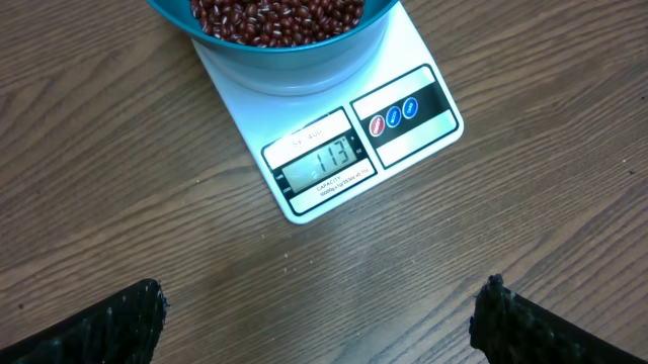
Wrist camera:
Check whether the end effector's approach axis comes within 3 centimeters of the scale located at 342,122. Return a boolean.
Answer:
True
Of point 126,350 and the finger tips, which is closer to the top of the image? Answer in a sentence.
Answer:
The finger tips are closer to the top edge than point 126,350.
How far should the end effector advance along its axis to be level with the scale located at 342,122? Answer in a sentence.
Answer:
Measured along the approach axis, the fingertips are short of the scale located at 342,122 by 161 millimeters.
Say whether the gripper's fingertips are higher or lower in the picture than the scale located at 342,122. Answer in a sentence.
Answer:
The gripper's fingertips are lower in the picture.
